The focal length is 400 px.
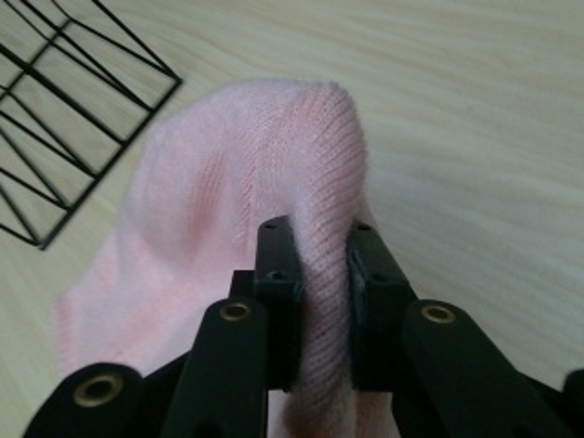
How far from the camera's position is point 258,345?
60mm

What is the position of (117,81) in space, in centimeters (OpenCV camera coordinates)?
(-13.6, -10.7, 30.2)

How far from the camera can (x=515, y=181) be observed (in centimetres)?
19.0

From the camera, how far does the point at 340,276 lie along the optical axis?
0.272 feet

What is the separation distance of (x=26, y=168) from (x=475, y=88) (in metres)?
0.335

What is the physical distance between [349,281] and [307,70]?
0.670 ft

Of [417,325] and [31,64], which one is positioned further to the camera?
[31,64]

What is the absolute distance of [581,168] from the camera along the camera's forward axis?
0.183 metres

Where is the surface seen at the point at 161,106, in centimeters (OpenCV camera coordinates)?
(-9.7, -8.3, 28.9)

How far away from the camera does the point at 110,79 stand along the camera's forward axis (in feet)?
1.052

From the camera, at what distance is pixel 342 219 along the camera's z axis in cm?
8.7

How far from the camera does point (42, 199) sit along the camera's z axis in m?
0.295

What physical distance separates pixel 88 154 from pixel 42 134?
67mm

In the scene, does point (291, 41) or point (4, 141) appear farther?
point (4, 141)

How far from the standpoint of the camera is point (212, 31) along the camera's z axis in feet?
0.987

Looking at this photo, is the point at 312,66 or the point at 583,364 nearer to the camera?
the point at 583,364

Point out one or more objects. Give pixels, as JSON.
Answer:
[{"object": "fabric", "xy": [252, 192]}]

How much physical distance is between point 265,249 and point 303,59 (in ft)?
0.682
